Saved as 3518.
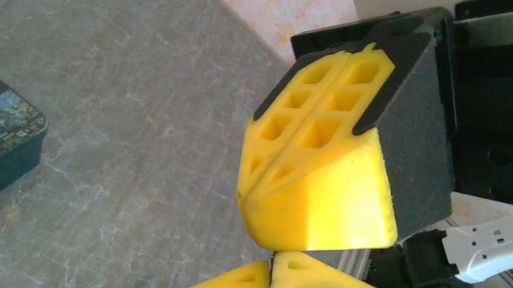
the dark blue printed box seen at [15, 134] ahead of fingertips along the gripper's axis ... 19.2 cm
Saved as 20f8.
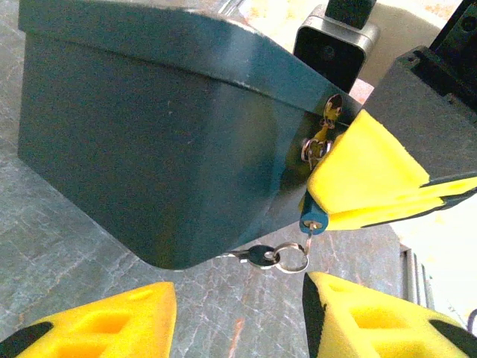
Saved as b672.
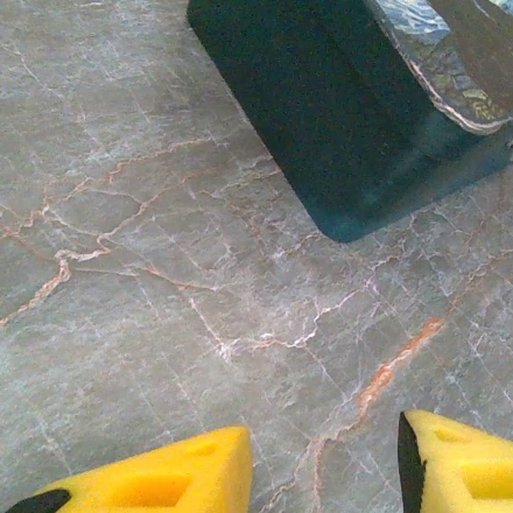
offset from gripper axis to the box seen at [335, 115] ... 0.3 cm right / 5.2 cm up
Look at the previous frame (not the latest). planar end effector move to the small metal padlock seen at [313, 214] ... 2.9 cm right / 0.9 cm up
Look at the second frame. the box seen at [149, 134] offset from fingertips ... 2.5 cm left / 4.7 cm up / 1.1 cm forward
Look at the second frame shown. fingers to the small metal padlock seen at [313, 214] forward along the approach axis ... 3.0 cm
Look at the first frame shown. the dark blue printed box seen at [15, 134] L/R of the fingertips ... left
